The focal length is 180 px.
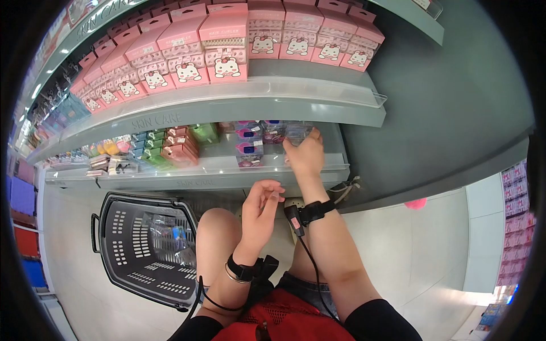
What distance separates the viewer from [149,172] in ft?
1.55

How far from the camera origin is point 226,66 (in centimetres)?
25.5

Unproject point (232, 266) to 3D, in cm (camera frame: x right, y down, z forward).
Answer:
(-8.0, 17.7, 29.8)

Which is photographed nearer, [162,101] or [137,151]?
[162,101]

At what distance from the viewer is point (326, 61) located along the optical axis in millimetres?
329

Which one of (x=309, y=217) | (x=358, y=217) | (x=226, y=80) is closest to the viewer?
(x=226, y=80)

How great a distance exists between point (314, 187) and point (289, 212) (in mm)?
76

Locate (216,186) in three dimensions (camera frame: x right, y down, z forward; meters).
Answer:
(-0.182, 0.036, 0.530)

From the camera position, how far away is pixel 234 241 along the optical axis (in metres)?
0.34

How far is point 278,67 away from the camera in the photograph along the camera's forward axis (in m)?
0.34

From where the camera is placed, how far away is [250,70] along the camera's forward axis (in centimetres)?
33.6

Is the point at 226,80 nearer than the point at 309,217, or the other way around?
the point at 226,80

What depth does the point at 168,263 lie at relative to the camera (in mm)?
693

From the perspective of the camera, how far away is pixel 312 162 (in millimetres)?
373

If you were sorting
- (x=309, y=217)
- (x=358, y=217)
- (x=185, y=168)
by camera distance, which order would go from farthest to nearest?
1. (x=358, y=217)
2. (x=185, y=168)
3. (x=309, y=217)

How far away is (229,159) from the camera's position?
49.4 cm

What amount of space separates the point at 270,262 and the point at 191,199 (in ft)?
2.23

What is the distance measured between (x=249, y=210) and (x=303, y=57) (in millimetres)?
344

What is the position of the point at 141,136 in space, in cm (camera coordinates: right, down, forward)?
(-39.3, -11.3, 39.9)

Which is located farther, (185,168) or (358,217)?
(358,217)

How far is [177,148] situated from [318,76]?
0.39 metres

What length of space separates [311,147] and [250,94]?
0.17 metres

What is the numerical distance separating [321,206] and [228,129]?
379mm
